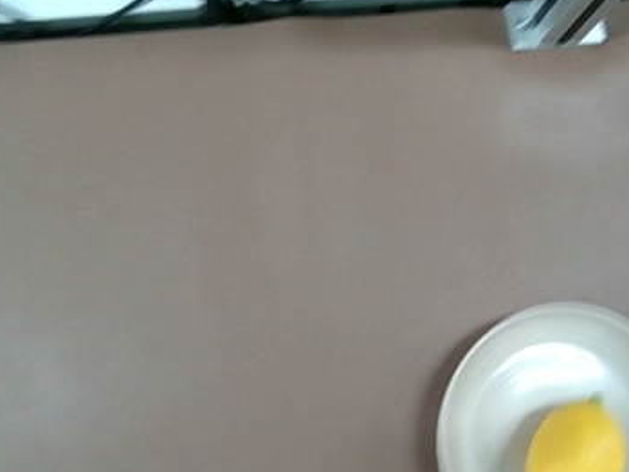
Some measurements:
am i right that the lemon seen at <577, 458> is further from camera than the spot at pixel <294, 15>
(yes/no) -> No.
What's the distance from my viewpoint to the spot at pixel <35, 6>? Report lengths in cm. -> Around 57.1 cm.
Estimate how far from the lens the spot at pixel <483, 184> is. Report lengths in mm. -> Around 555 mm.
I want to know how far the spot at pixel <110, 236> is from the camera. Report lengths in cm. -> Around 53.0 cm.
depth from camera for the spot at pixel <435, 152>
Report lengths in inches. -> Around 22.0 in.
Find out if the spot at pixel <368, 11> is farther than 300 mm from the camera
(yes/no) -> Yes.
